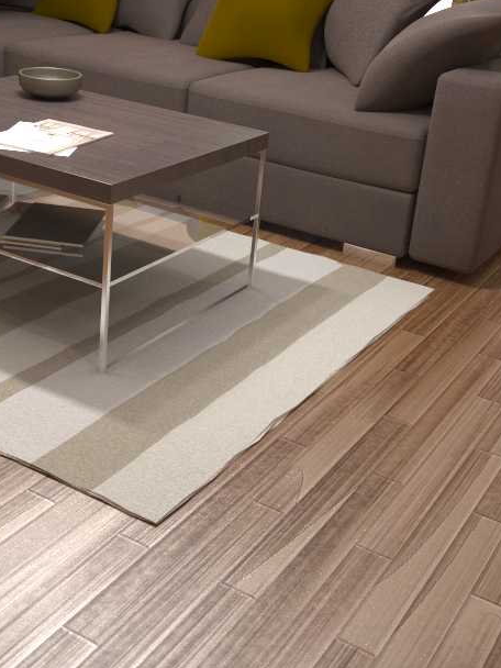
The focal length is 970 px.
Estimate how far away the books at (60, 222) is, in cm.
302.0
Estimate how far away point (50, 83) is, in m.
3.371
